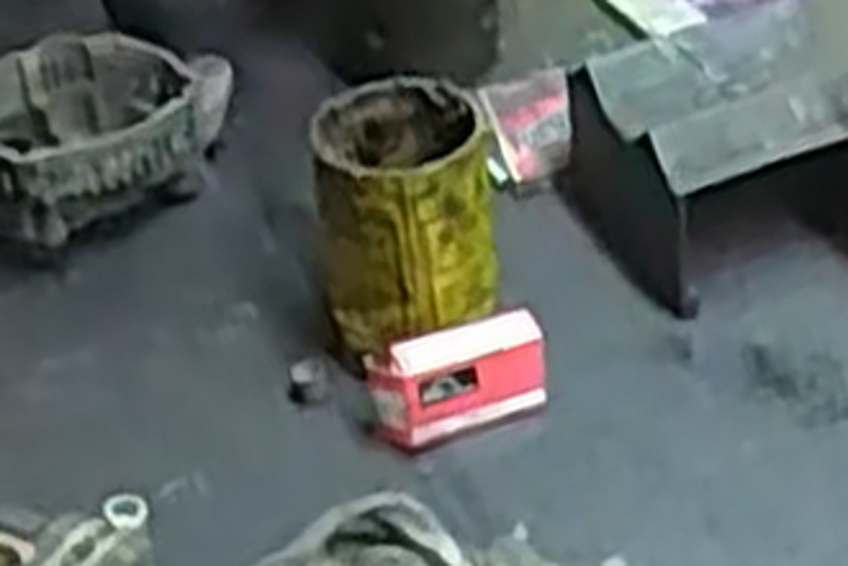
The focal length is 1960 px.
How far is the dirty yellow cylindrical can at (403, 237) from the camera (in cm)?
86.7
